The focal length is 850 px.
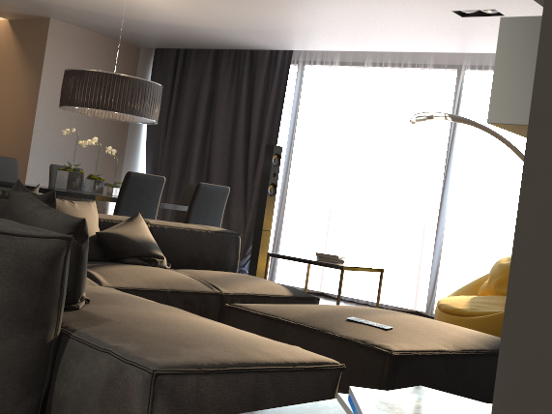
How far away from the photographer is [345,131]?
29.2 ft

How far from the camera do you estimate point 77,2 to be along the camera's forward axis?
801cm

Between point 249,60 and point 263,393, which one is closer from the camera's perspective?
point 263,393

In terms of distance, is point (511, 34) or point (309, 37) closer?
point (511, 34)

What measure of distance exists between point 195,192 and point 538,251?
6057 millimetres

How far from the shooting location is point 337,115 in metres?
8.99

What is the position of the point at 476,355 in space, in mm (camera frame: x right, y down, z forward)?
(823, 609, 3480)

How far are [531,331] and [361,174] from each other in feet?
27.0

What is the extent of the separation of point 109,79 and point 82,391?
450 cm

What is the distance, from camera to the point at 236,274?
4863 mm

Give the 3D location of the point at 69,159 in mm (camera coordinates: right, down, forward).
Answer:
(-2256, -527, 9414)

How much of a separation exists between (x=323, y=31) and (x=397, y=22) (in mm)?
950

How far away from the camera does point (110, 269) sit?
4210 mm

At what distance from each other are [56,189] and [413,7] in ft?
10.1

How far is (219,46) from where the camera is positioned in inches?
364

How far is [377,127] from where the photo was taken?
8.66 metres

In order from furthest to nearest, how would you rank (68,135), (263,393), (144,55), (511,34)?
(144,55)
(68,135)
(263,393)
(511,34)

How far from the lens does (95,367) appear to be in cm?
249

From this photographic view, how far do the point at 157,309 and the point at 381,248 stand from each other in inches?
221

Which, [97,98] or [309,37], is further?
[309,37]

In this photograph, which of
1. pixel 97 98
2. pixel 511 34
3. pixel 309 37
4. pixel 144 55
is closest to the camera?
pixel 511 34

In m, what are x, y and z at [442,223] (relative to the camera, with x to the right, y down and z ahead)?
(1.62, 0.16, 8.21)

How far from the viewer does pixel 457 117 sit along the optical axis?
662 centimetres
